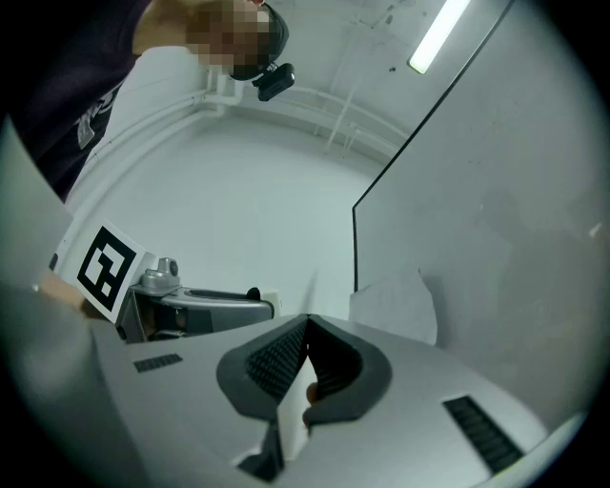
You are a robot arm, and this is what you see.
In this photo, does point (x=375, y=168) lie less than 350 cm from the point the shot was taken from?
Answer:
yes
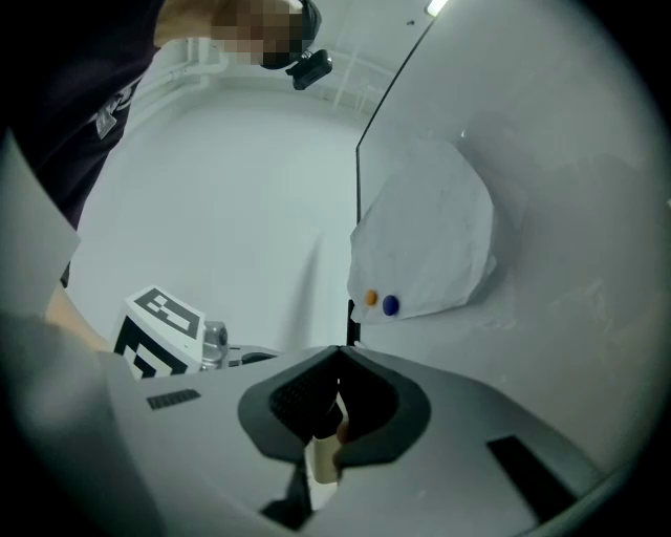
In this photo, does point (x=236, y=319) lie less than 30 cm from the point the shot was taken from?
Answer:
no
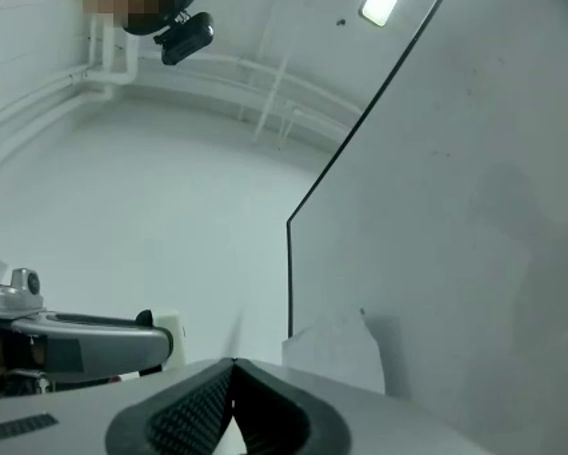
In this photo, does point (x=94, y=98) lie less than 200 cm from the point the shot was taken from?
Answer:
yes
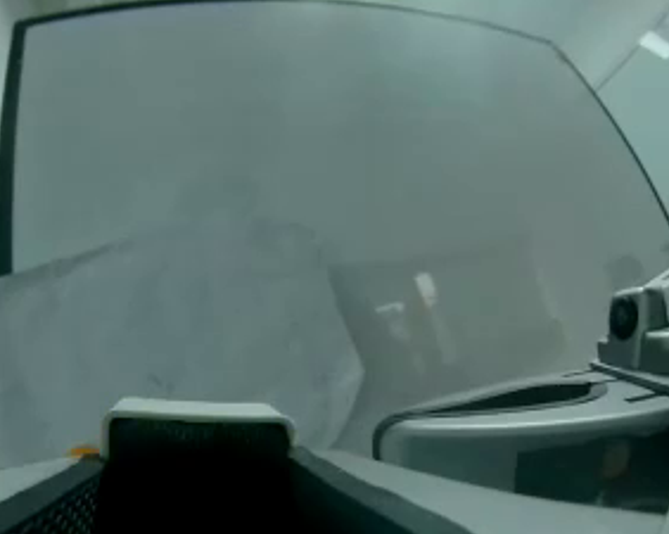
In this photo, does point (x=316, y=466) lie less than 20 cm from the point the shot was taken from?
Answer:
yes
